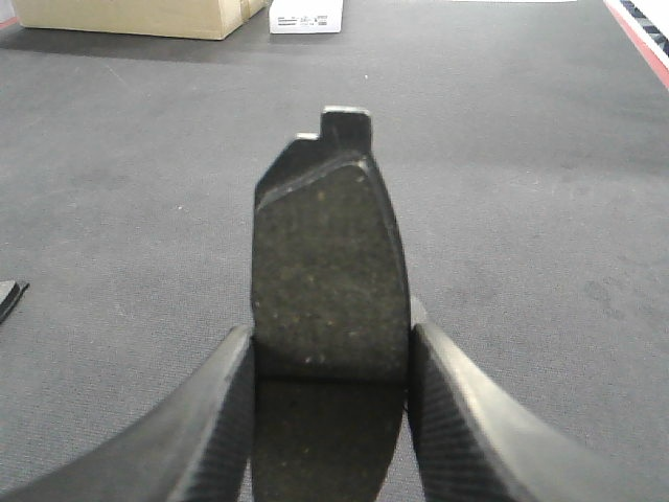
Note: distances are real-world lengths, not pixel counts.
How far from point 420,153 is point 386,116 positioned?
0.367 ft

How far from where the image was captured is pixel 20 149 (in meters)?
0.688

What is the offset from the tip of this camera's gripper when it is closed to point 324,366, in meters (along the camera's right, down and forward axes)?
(-0.002, 0.003, 0.011)

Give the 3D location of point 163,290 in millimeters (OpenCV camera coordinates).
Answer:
(-155, 51, 474)

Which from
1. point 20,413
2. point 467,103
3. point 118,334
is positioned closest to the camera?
point 20,413

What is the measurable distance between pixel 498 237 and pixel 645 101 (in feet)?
1.366

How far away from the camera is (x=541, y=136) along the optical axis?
0.682 meters

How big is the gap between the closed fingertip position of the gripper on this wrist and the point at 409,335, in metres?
0.019

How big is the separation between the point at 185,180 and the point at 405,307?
0.531m

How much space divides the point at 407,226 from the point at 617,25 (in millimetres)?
780

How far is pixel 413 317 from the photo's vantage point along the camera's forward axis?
0.154 m

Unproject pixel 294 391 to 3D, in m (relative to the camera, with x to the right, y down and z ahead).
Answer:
(-0.010, 0.040, 0.132)

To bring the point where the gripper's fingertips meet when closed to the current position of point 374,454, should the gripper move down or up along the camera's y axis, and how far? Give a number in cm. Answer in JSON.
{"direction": "down", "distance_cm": 2.8}

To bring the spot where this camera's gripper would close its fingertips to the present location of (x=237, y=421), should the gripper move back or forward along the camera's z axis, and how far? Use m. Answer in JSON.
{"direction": "back", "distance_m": 0.034}

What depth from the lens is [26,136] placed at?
71.7 cm

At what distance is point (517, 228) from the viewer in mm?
533

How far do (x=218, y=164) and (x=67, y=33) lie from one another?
664 mm

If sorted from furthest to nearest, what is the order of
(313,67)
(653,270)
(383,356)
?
1. (313,67)
2. (653,270)
3. (383,356)

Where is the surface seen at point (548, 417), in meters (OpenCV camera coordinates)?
(0.151, 0.129, 0.368)

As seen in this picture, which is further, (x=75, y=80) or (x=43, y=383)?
(x=75, y=80)

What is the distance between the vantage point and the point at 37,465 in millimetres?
349

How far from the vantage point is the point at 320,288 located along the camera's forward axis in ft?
0.418

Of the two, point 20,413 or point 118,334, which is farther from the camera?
point 118,334

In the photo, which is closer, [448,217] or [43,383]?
[43,383]

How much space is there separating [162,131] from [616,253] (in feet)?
1.890

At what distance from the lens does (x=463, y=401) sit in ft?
0.284

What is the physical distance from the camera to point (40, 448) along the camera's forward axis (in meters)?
0.359
